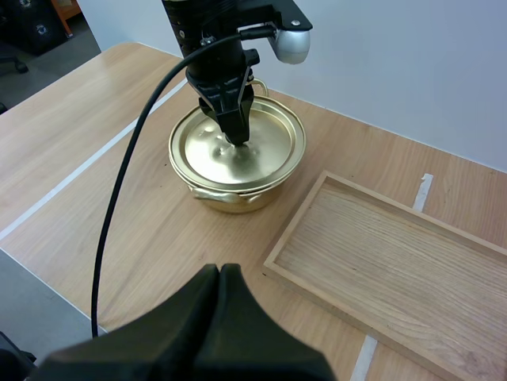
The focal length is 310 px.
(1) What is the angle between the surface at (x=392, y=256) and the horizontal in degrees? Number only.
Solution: 1
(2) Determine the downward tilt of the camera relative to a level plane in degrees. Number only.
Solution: 54
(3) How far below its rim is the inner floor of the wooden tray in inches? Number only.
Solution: 0.6
